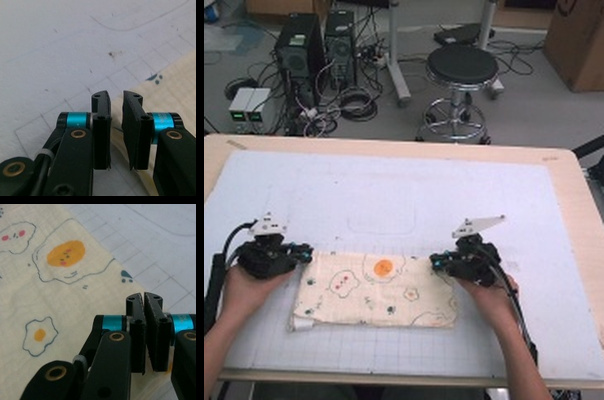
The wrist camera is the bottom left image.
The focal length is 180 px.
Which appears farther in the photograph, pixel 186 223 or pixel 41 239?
pixel 41 239

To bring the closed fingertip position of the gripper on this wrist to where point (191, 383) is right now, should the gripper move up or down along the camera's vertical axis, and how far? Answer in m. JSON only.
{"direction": "down", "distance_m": 0.021}

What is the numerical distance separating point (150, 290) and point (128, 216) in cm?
9.5

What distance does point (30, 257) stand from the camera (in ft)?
0.636

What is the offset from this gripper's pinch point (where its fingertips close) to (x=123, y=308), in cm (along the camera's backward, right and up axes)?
(-2.0, -0.6, 0.1)

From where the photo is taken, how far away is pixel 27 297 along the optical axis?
0.546 ft

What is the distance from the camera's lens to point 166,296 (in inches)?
4.95

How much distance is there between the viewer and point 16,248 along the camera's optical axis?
21.0 centimetres

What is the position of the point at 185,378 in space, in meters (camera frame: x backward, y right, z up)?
(-0.060, 0.031, -0.027)

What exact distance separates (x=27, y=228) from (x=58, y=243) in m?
0.059

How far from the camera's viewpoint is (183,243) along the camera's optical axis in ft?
0.473

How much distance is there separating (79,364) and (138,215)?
0.166 meters

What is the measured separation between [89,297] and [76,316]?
0.018m

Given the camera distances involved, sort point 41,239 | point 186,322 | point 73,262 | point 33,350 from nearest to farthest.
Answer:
point 186,322 → point 33,350 → point 73,262 → point 41,239

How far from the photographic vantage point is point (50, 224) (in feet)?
0.701

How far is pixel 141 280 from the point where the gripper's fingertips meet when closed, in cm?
3.9

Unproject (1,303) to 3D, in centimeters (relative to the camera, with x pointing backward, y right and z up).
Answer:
(-17.3, -8.5, -0.2)

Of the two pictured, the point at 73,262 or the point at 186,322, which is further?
the point at 73,262

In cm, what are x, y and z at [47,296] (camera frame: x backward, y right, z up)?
(-16.0, -4.2, 0.5)

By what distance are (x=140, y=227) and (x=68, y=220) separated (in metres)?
0.086

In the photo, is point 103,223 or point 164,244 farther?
point 103,223

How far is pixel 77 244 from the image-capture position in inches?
7.16

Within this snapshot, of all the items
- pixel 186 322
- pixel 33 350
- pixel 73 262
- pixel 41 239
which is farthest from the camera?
pixel 41 239

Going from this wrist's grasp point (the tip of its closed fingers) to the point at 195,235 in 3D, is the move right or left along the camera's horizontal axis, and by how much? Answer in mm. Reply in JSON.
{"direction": "right", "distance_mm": 60}

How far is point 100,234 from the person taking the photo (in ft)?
0.592

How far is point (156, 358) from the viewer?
0.076m

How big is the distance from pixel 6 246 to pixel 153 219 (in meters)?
0.165
